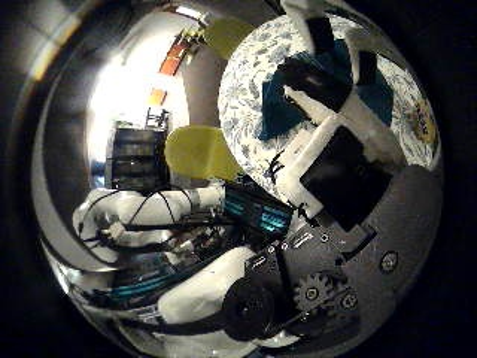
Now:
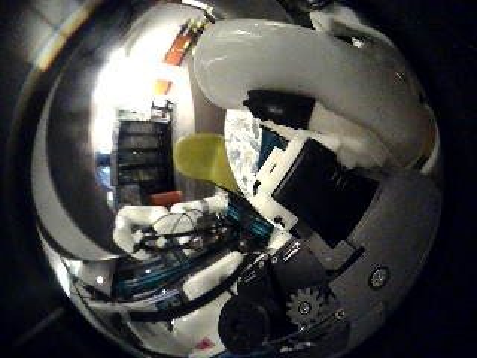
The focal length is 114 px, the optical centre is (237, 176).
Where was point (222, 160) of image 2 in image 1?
[219, 154]
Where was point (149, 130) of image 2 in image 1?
[145, 138]
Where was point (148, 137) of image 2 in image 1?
[143, 146]
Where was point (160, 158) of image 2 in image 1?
[156, 168]
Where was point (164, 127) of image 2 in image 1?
[160, 136]
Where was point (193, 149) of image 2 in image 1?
[185, 142]
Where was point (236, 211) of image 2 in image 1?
[237, 203]
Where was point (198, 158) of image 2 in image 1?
[192, 153]
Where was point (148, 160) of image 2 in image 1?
[144, 170]
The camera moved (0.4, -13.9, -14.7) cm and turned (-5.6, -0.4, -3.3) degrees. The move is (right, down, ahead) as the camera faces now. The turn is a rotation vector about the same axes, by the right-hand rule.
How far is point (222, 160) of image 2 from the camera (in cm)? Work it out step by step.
In image 1: (219, 154)
Lens distortion: small
Without the rotation = (219, 154) rotated by (5.6, 0.4, 3.3) degrees = (221, 141)
Shift in y = 141 - 160 = -19 px
Pixels from centre = 141 - 176 = -35 px
Depth = (focal length · move down - pixels from centre · move ahead) / shift = (114 · (-13.9) - (-35) · (-14.7)) / (-19) = (-1584.6 - 514.5) / (-19) = -2099.1 / (-19) = 110.5 cm
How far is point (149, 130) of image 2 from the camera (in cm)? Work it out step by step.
In image 1: (145, 138)
Lens distortion: too large to triangulate
Depth by eye ≈ 269.5 cm
